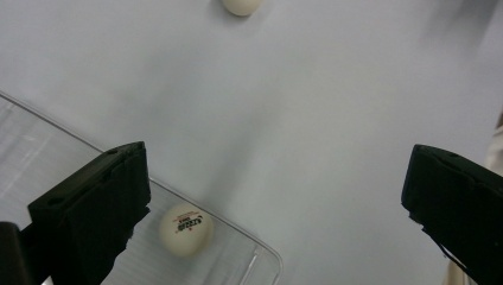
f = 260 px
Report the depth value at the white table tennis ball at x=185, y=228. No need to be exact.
18 cm

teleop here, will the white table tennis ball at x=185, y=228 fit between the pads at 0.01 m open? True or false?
False

